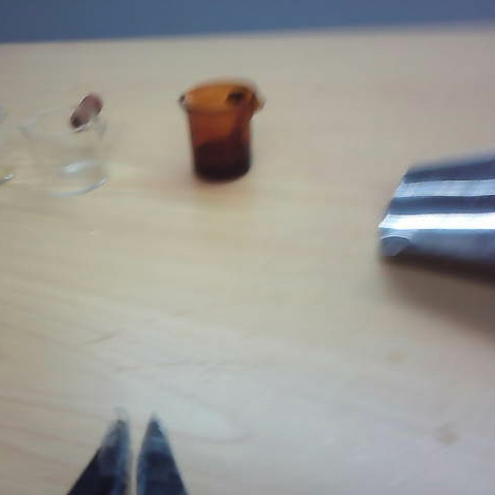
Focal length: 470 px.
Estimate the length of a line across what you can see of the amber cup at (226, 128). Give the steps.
Real span: about 8.2 cm
Edge pixels: (216, 81), (237, 178)
Apparent span = sqrt((237 - 216)^2 + (178 - 81)^2) = 99 px
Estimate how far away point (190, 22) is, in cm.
70.4
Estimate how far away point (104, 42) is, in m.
0.751
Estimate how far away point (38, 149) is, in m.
0.470
